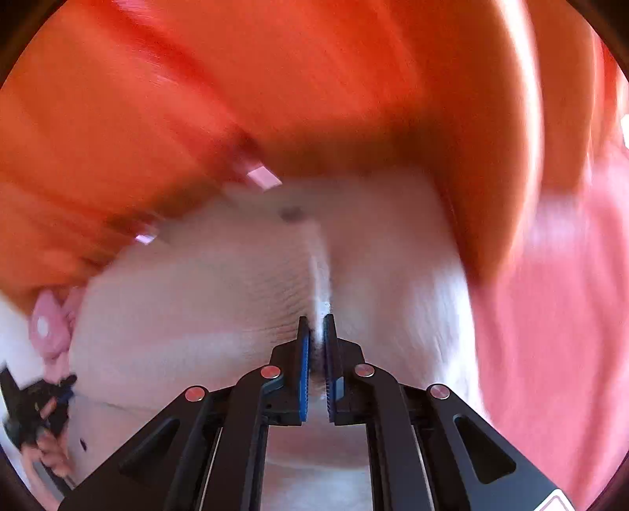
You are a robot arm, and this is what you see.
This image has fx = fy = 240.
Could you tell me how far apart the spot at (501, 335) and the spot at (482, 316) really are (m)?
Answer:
0.020 m
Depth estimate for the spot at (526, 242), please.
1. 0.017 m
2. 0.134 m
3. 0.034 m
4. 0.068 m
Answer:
2
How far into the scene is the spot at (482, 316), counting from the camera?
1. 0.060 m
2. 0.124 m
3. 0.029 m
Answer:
2
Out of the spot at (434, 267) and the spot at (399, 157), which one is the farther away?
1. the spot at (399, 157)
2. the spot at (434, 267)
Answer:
1
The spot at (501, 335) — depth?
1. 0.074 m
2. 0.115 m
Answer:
2
